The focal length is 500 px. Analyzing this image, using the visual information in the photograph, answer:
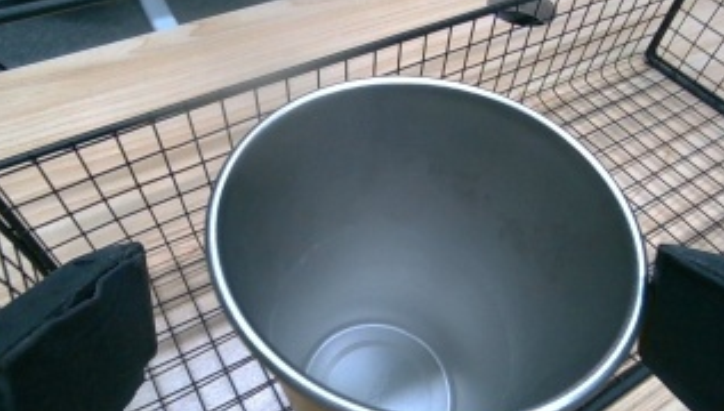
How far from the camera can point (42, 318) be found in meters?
0.059

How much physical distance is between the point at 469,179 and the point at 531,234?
0.83 inches

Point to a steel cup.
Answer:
(425, 266)

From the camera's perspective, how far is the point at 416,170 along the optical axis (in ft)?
0.441

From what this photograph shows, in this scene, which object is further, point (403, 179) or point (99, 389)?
point (403, 179)

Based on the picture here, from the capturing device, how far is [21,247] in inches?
6.69

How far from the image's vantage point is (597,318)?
0.097 metres

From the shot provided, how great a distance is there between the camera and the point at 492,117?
120mm

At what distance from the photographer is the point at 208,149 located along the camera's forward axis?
26.1 centimetres

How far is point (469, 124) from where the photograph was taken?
0.404 feet

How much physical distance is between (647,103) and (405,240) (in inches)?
9.13

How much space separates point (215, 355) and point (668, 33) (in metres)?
0.361

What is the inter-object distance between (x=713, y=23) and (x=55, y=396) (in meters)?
0.446

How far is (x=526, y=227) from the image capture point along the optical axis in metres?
0.125

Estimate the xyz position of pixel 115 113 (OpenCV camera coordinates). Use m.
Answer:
(-0.138, -0.052, 0.275)

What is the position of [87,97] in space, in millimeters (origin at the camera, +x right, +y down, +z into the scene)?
(-158, -62, 281)

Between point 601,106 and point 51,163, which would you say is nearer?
point 51,163

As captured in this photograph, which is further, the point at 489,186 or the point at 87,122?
the point at 87,122
